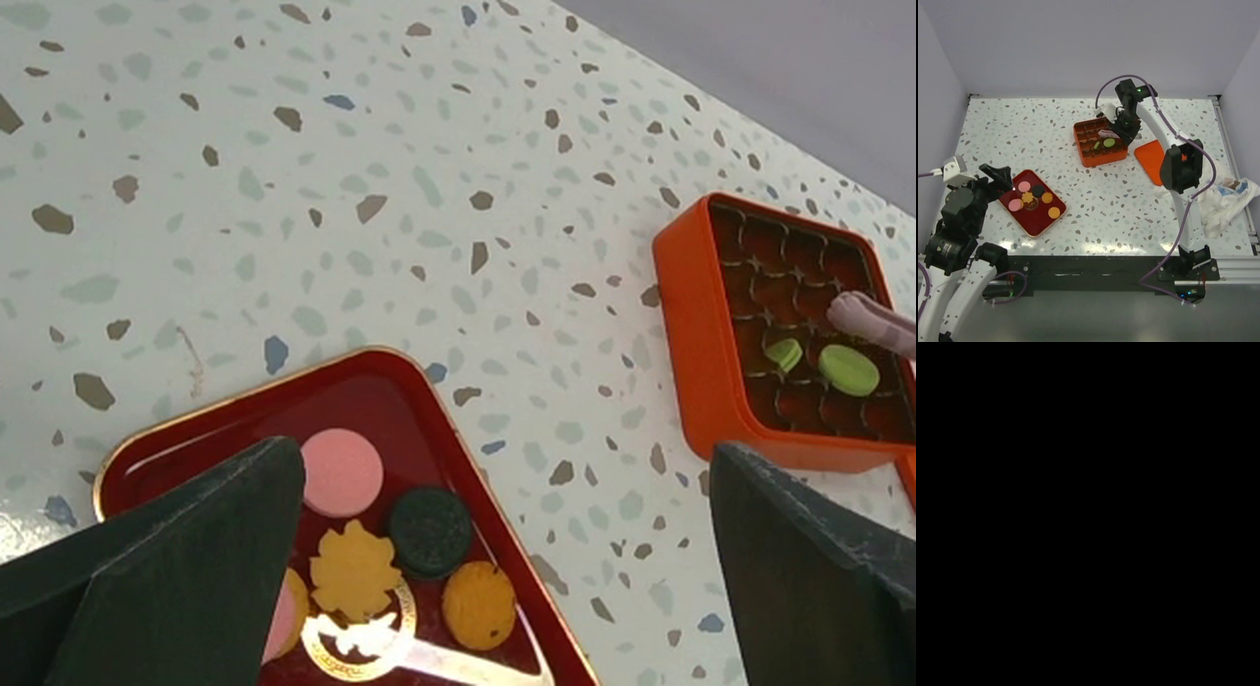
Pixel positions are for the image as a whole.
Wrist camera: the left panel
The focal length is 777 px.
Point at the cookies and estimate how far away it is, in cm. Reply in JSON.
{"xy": [429, 529], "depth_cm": 38.7}
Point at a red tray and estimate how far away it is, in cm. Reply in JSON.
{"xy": [398, 425], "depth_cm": 41.7}
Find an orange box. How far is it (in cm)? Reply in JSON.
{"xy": [688, 347], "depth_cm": 52.5}
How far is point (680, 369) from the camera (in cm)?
53.1
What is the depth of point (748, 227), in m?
0.574
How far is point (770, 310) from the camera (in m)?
0.553
